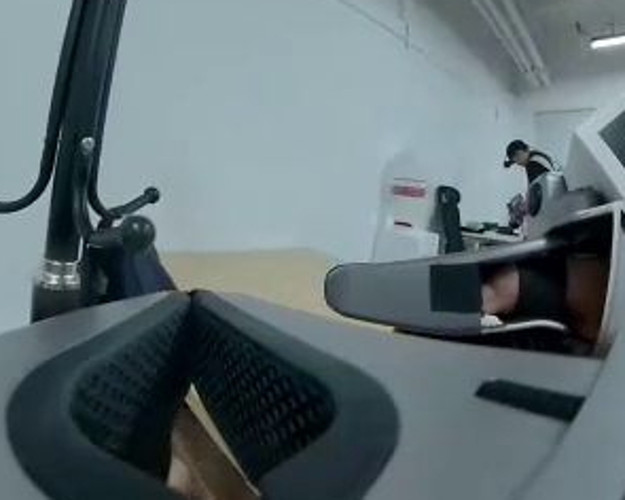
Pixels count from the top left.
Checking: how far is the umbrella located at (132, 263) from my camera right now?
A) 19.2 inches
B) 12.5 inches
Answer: B)
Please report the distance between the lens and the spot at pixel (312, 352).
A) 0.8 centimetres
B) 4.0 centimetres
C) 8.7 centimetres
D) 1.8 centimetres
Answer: C)
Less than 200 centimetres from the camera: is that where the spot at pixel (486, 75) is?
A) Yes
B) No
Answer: B)
